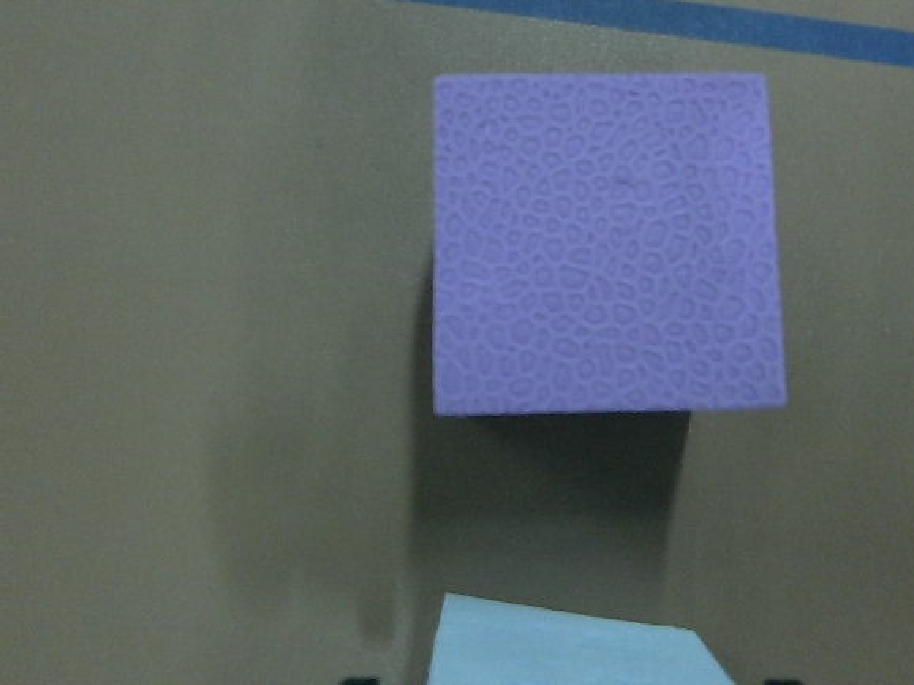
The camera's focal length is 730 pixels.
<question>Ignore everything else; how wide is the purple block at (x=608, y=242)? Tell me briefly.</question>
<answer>I'd say 0.060 m.</answer>
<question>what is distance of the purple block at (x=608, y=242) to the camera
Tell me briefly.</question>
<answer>Looks like 0.128 m.</answer>
